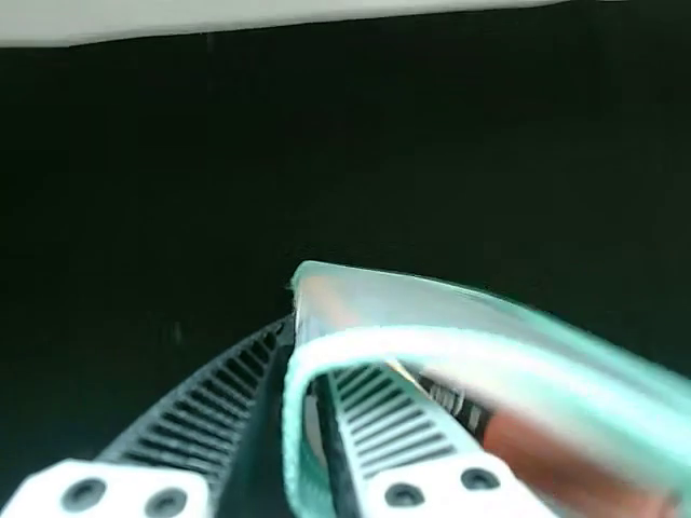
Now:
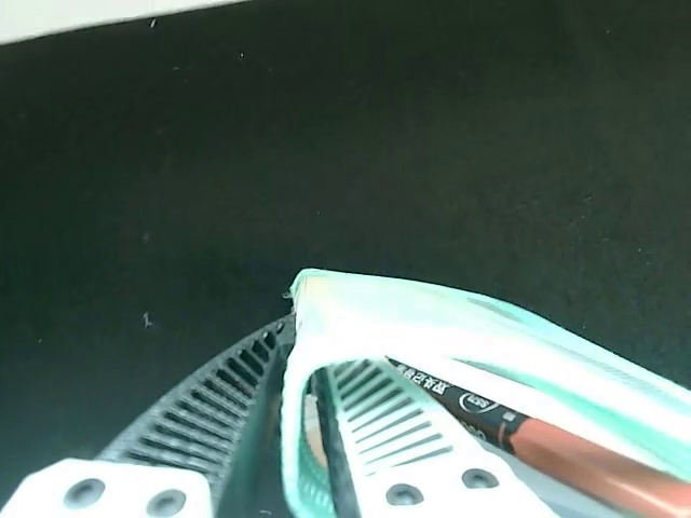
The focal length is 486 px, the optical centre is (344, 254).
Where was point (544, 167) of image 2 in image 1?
[602, 211]
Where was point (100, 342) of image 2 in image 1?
[144, 337]
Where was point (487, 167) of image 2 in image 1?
[545, 205]
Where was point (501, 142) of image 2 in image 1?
[561, 182]
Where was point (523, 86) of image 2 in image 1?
[586, 128]
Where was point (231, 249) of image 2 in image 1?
[282, 259]
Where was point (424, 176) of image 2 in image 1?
[481, 207]
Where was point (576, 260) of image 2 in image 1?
[626, 308]
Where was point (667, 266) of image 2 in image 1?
out of view
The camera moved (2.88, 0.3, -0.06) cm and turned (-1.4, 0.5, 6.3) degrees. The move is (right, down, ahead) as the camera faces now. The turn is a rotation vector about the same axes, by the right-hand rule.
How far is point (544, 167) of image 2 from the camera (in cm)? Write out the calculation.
Same point in image 1: (602, 211)
Lens distortion: small
With the camera's turn undone = (602, 211) rotated by (1.4, -0.5, -6.3) degrees = (590, 171)
Parallax in x = 590 − 544 = 46 px
Pixels from centre = 590 − 344 = 246 px
Depth = (focal length × move right − pixels from centre × move ahead) / parallax = (486 × 2.88 − 246 × (-0.06)) / 46 = (1399.68 − (-14.76)) / 46 = 1414.44 / 46 = 30.7 cm
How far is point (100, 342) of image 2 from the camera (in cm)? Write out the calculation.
Same point in image 1: (144, 337)
Lens distortion: small
With the camera's turn undone = (144, 337) rotated by (1.4, -0.5, -6.3) degrees = (150, 347)
Parallax in x = 150 − 100 = 50 px
Pixels from centre = 150 − 344 = -194 px
Depth = (focal length × move right − pixels from centre × move ahead) / parallax = (486 × 2.88 − (-194) × (-0.06)) / 50 = (1399.68 − 11.64) / 50 = 1388.04 / 50 = 27.8 cm
